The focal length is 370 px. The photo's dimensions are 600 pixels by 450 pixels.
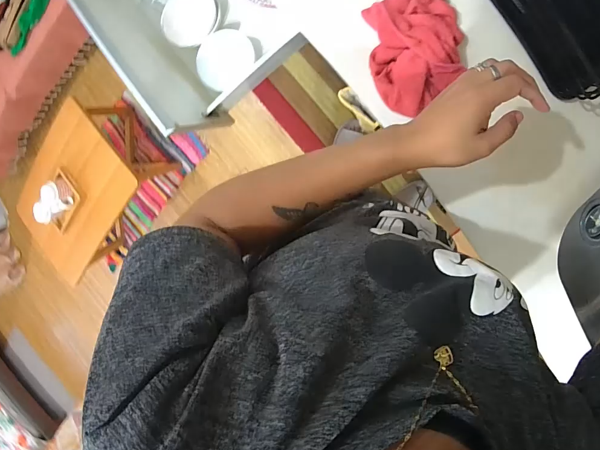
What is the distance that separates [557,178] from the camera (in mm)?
449

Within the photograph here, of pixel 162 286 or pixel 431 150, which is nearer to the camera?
pixel 162 286

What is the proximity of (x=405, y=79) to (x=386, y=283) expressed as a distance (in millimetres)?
313

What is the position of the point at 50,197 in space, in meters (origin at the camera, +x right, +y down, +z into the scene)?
(-0.866, -0.096, 1.072)

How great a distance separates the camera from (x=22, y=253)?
1907 millimetres

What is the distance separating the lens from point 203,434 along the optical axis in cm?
15.6

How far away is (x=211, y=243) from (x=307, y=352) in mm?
119

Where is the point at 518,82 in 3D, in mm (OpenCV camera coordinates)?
(177, -119, 252)

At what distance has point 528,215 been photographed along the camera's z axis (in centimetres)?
46.9

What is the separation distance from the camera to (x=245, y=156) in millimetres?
1433

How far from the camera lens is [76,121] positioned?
1.110m

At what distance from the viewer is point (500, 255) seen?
19.52 inches

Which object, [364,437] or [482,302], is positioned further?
[482,302]

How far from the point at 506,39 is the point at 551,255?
333 mm

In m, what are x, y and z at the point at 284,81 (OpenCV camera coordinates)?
(-0.066, -0.551, 1.356)

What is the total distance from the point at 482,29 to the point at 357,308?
43.2 cm

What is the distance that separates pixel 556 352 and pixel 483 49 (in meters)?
0.527

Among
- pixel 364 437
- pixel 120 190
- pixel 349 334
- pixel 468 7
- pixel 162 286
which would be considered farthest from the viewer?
pixel 120 190

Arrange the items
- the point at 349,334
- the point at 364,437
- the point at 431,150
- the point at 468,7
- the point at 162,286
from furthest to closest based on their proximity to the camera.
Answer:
the point at 468,7 > the point at 431,150 > the point at 162,286 > the point at 349,334 > the point at 364,437

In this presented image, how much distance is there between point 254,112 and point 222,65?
62.3 cm

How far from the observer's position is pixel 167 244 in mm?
258

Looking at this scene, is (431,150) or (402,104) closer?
(431,150)

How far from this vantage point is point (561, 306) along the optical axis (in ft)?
1.634
